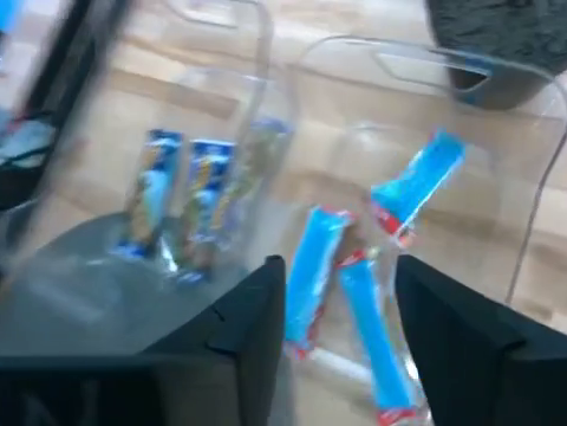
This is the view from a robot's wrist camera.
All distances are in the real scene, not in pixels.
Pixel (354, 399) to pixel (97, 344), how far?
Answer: 0.259 m
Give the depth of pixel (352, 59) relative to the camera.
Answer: 0.360 m
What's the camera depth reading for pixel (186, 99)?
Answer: 0.420 m
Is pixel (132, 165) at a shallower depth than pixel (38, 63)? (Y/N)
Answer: Y
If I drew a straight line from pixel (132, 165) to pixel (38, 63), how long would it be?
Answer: 0.205 m
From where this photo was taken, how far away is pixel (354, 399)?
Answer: 0.301 m
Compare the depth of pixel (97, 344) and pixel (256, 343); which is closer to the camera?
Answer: pixel (256, 343)
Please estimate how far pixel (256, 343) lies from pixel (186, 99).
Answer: 0.389 m
